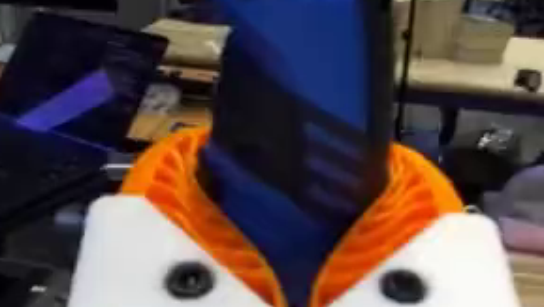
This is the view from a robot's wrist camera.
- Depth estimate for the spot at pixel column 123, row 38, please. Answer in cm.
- Approximately 109.5 centimeters.
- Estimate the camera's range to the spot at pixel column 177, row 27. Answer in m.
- Approximately 2.347 meters.
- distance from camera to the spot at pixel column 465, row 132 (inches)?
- Approximately 127.4 inches.
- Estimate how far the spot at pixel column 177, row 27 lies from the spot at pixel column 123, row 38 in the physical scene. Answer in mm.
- Approximately 1280 millimeters.
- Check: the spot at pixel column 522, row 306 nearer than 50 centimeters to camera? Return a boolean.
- False
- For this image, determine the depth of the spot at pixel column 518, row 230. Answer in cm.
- Approximately 78.8 centimeters.
